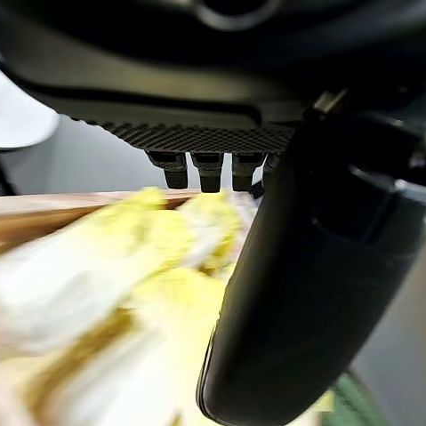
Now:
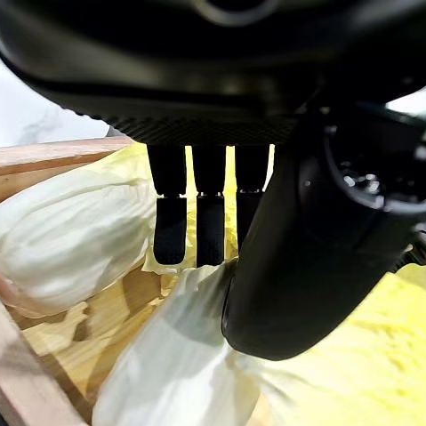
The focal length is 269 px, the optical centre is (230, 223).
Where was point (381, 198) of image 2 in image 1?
on the gripper
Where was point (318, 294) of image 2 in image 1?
on the gripper
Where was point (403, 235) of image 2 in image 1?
on the gripper
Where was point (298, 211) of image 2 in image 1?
on the gripper
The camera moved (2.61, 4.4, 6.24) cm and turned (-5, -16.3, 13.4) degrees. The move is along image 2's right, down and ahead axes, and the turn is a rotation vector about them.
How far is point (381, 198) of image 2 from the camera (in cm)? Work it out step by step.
Match in image 1: it moves with the camera, so can't triangulate
Depth by eye ~ 4.8 cm
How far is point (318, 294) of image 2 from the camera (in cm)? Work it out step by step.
Match in image 1: it moves with the camera, so can't triangulate
Depth by eye ~ 6.2 cm
